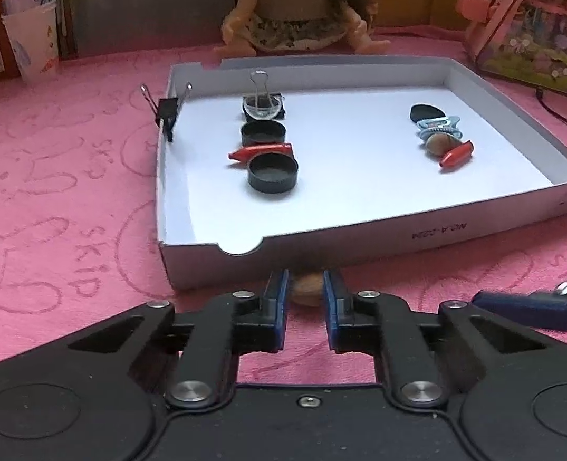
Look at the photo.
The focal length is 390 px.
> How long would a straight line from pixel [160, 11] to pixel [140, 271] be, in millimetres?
410 mm.
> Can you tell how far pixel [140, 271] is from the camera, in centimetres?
20.9 cm.
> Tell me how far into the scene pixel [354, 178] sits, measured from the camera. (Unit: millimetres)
271 mm.
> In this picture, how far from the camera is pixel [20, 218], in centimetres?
23.2 cm.
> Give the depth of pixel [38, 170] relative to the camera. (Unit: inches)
10.7 in.
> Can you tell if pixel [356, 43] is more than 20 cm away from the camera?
Yes.
